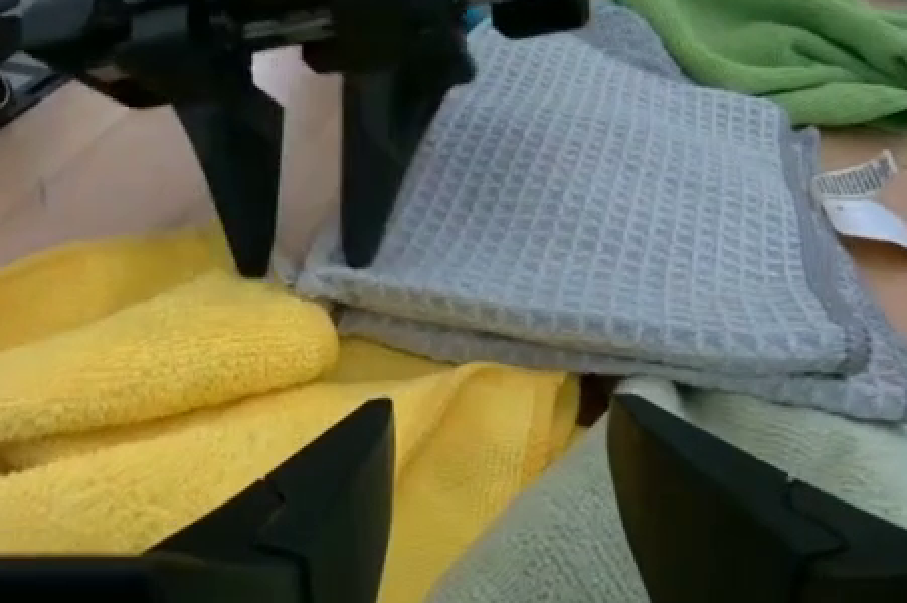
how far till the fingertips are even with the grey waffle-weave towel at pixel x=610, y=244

10.2 centimeters

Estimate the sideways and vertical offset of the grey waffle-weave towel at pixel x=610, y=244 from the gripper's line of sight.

Right 4.3 centimeters, up 0.4 centimeters

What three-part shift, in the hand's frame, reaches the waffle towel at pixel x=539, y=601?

Right 0.9 centimeters, down 3.9 centimeters, forward 0.0 centimeters

